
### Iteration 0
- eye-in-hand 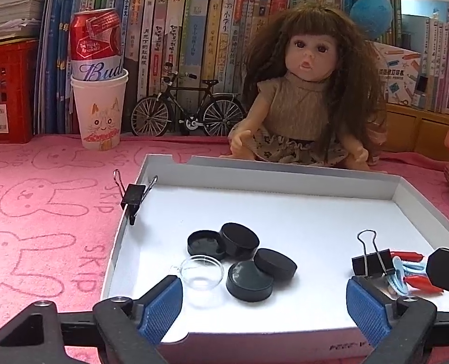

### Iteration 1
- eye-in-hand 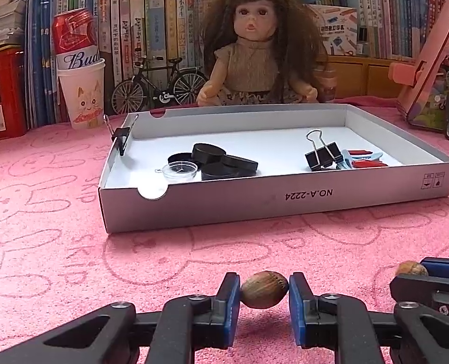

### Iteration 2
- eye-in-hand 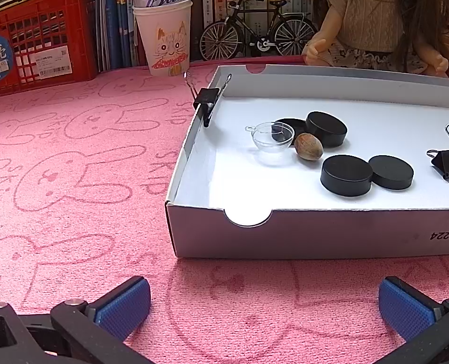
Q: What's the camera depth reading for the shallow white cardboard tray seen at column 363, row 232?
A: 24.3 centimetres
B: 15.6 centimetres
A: B
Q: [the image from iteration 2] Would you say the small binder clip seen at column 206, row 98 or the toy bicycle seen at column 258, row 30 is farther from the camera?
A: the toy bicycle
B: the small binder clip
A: A
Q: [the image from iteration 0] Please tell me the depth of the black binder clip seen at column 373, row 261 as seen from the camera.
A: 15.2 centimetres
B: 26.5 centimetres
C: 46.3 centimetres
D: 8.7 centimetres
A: B
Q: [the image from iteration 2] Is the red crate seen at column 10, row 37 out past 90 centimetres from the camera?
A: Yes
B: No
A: B
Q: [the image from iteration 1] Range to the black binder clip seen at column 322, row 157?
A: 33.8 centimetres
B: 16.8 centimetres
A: A
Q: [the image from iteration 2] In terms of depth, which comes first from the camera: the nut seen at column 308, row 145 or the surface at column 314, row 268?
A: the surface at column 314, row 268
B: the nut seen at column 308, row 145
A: A
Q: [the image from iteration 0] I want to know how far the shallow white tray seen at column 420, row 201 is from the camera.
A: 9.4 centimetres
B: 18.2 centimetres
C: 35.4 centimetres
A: C
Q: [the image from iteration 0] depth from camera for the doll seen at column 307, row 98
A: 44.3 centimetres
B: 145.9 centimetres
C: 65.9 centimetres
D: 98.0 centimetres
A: A
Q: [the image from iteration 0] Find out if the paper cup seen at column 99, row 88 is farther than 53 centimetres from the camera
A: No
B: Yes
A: A
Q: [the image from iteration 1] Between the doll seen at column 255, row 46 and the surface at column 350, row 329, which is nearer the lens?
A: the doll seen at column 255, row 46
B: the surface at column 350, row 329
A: B
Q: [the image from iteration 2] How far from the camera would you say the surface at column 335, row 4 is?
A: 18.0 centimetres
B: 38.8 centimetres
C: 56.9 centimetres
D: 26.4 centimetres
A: B
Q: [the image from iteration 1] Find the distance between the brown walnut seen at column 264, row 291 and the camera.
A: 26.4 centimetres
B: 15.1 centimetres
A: B
